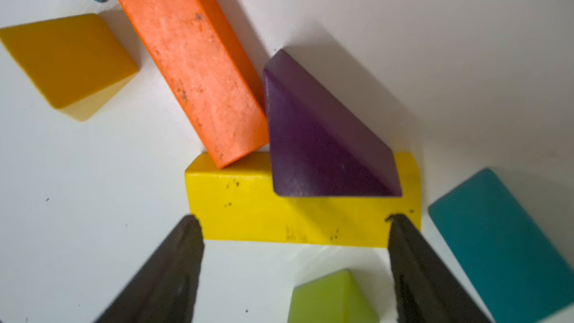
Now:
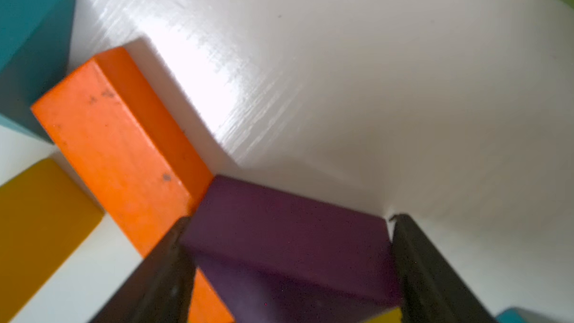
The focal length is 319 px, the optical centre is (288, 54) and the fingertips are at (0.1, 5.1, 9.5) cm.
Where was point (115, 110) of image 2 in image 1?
out of view
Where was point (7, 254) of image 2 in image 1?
[68, 63]
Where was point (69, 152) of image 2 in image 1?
out of view
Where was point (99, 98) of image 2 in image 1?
out of view
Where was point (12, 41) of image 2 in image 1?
out of view
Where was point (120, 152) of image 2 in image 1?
out of view
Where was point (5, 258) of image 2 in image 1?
[67, 65]
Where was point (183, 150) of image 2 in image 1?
[214, 6]
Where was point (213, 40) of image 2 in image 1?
out of view
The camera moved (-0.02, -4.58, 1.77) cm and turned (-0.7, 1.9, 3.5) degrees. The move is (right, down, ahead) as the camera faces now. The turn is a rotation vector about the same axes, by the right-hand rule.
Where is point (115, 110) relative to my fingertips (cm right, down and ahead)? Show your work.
Match in image 1: out of view, so can't triangulate
Estimated depth: about 9.2 cm
Right of the camera = (x - centre x) * depth / focal length = (115 - 288) * 9.2 / 319 = -5.0 cm
Down from the camera = (y - centre y) * depth / focal length = (110 - 54) * 9.2 / 319 = 1.6 cm
From the fingertips = (right, down, depth) - fingertips = (-5.0, 1.6, 9.2) - (0.1, 5.1, 9.5) = (-5.1, -3.5, -0.3) cm
Would closing now pinch that exact spot? no
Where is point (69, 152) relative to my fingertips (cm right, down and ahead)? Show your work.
Match in image 1: out of view, so can't triangulate
Estimated depth: about 9.7 cm
Right of the camera: about -6.6 cm
Down from the camera: about 2.8 cm
From the fingertips = (right, down, depth) - fingertips = (-6.6, 2.8, 9.7) - (0.1, 5.1, 9.5) = (-6.7, -2.3, 0.2) cm
Would closing now pinch that exact spot? no
